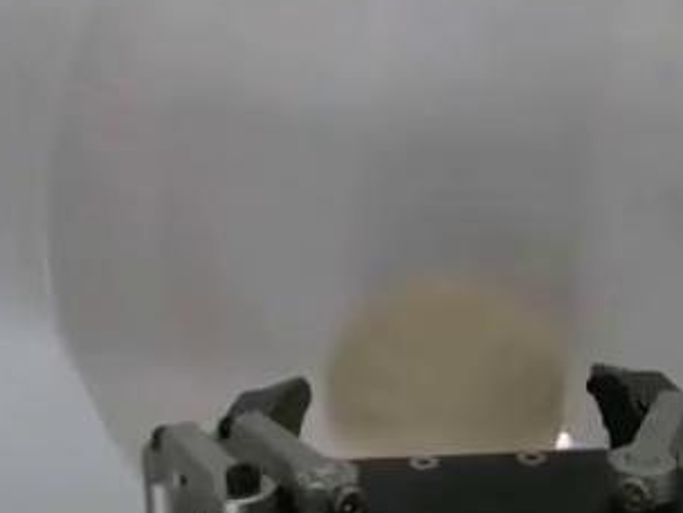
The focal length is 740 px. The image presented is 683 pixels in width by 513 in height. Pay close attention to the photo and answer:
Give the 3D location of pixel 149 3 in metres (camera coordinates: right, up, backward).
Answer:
(-0.064, 0.085, -0.252)

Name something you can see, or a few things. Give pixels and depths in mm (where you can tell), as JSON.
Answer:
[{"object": "baozi", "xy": [445, 358]}, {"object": "plate", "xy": [654, 106], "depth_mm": 253}]

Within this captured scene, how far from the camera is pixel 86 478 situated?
27.2 cm

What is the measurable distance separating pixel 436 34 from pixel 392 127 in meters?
0.037

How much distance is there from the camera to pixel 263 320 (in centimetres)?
26.6

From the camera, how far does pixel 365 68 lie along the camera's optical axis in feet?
0.857

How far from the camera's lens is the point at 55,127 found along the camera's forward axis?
27.3cm

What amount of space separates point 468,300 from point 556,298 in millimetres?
32

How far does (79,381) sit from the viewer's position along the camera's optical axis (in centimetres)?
27.2

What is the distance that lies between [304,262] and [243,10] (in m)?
0.090

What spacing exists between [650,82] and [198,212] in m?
0.167

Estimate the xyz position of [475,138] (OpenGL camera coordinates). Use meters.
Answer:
(0.048, 0.042, -0.259)

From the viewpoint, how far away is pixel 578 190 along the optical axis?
0.841 feet

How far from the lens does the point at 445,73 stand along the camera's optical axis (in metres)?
0.260

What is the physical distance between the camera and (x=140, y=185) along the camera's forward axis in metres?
0.262
